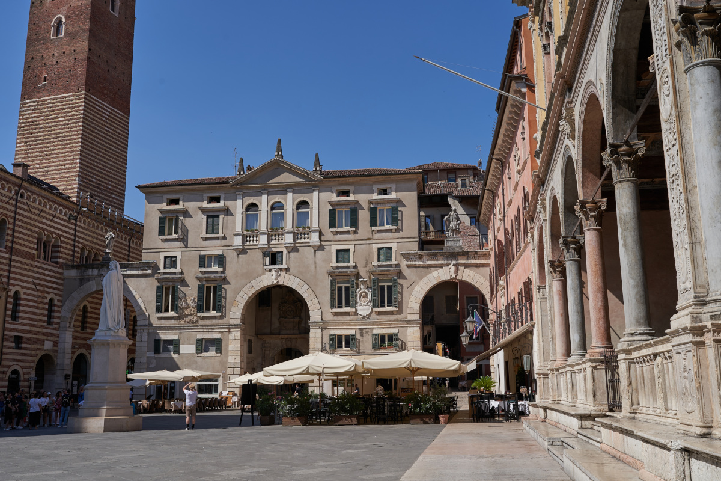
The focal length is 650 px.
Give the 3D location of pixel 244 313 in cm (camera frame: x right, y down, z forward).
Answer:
(-724, 455, 4062)

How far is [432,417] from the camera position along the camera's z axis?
21.5 m

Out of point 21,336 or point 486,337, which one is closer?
point 21,336

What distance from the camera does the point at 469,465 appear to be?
956cm

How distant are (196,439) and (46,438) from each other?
4.45 meters

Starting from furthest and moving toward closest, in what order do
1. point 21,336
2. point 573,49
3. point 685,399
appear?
point 21,336, point 573,49, point 685,399

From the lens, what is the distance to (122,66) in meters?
53.7

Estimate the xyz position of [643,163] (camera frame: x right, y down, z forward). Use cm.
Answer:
(568, -154, 1309)

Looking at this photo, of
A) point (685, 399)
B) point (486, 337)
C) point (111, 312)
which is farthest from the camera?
point (486, 337)

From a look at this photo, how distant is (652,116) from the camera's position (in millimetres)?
10961

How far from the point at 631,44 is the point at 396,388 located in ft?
107

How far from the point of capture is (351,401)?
72.4 feet

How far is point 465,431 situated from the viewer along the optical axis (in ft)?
57.2

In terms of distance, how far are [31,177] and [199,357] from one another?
1638cm

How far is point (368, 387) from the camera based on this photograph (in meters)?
39.5

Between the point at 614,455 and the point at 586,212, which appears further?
the point at 586,212

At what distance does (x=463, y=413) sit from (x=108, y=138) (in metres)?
36.6

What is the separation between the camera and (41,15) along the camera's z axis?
51.7 metres

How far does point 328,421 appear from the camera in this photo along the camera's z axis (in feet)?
72.6

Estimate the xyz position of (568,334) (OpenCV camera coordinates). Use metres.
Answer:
(5.12, 2.31, 16.05)

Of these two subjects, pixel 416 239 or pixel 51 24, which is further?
pixel 51 24

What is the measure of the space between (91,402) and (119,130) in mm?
36923

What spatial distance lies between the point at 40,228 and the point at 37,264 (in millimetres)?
2193
